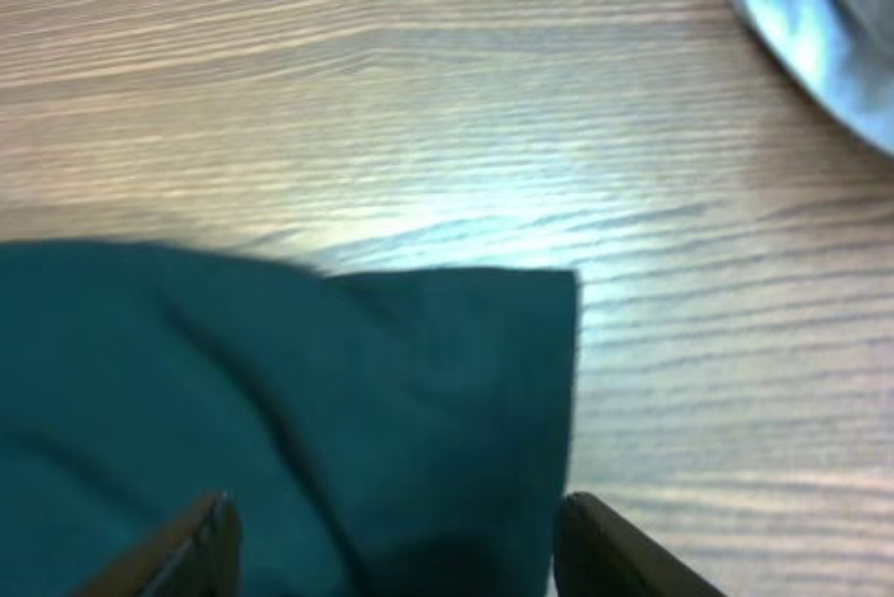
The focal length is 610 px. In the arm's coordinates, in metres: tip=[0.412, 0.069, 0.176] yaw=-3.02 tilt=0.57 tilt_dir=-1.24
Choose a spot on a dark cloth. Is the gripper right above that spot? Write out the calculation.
Dark cloth: pixel (58, 385)
Where the gripper would land: (448, 430)
Error right in the image ≈ -0.190 m
Error up in the image ≈ 0.019 m
Image right, in the arm's axes = (cos(yaw), sin(yaw)) = (cos(-3.02), sin(-3.02)) = (-0.993, -0.121)
Image up, in the arm's axes = (-sin(yaw), cos(yaw)) = (0.121, -0.993)
Move = error right * image right + error up * image up = -0.190 * (-0.993, -0.121) + 0.019 * (0.121, -0.993) = (0.191, 0.004) m
New position = tip + move = (0.412, 0.069) + (0.191, 0.004) = (0.603, 0.073) m
Length of the move = sqrt(0.191^2 + 0.004^2) = 0.191 m
Lined up (within 0.02 m)? 0.191 >= 0.02, so no
